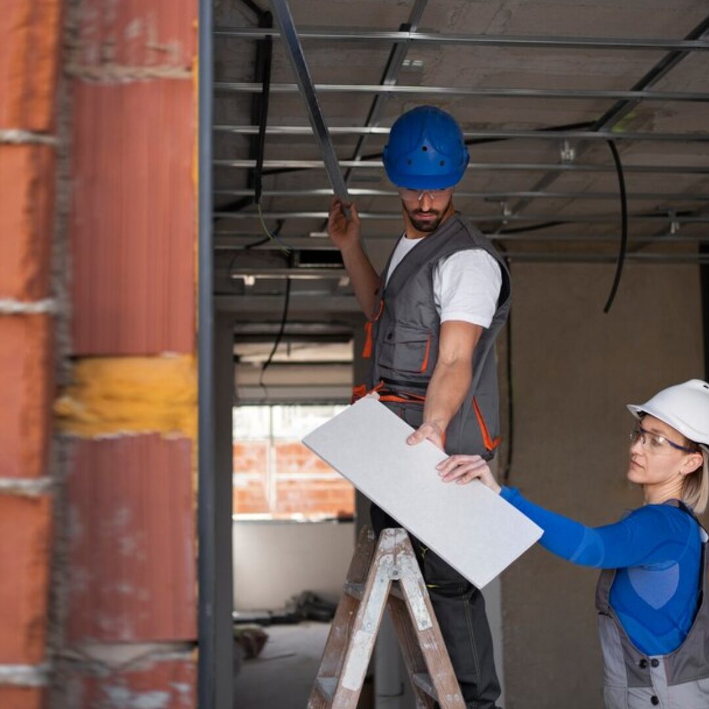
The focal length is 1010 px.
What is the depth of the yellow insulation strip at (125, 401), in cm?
100.5
